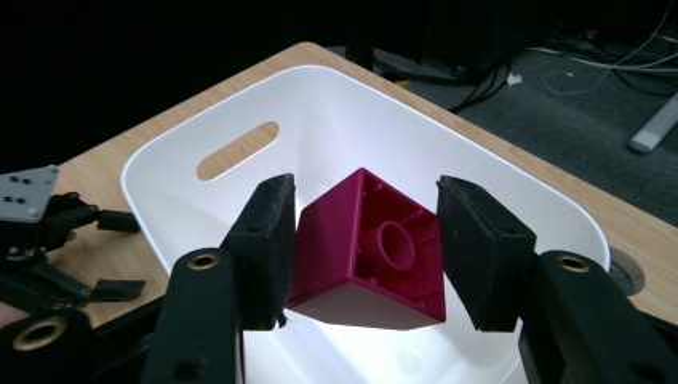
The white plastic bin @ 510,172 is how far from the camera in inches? around 8.1 inches
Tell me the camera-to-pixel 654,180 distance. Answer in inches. around 46.2 inches
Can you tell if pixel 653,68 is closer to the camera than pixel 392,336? no
